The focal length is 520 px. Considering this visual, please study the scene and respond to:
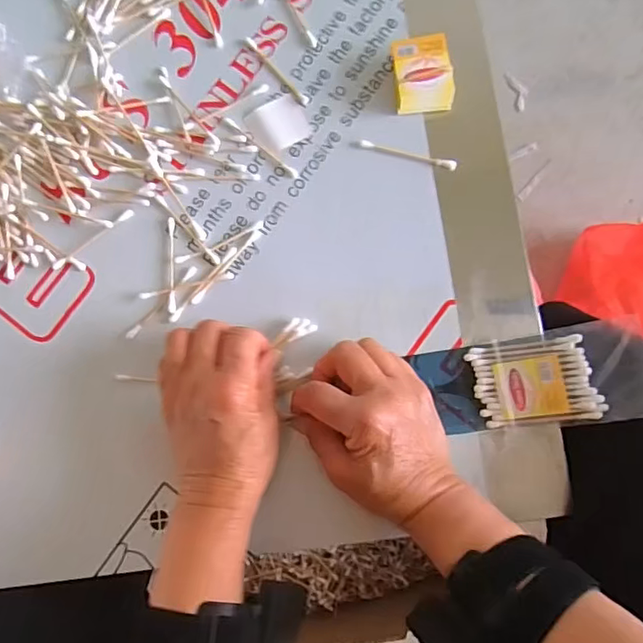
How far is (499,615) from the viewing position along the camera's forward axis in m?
0.270

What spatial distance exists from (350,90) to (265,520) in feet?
1.080

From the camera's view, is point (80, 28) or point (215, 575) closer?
point (215, 575)

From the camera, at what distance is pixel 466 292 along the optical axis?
1.255 feet

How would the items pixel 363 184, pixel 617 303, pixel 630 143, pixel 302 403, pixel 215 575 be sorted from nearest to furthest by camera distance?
pixel 215 575, pixel 302 403, pixel 363 184, pixel 617 303, pixel 630 143

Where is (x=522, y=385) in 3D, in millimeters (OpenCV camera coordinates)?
(139, 44, 361)

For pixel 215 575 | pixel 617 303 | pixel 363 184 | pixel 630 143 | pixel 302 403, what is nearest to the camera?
pixel 215 575

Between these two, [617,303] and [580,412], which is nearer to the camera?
[580,412]

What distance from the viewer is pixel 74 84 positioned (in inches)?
16.41

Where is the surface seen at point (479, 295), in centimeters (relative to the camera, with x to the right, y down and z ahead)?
(11.5, -1.9, 38.0)

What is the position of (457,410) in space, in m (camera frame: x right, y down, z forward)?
(0.098, 0.064, 0.375)

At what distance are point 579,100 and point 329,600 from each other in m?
0.873

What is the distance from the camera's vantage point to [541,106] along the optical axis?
875 mm

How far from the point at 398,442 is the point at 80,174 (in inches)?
12.37

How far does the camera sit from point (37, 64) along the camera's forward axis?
41.8 cm

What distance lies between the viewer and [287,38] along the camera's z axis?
1.354 ft

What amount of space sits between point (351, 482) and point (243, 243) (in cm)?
19.2

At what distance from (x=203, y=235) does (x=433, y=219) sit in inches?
6.88

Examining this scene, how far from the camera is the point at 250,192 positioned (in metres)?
0.402

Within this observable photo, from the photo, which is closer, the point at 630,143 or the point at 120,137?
the point at 120,137

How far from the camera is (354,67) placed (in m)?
0.406

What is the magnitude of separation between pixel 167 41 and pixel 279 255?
0.198m

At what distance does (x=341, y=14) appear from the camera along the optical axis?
412 millimetres
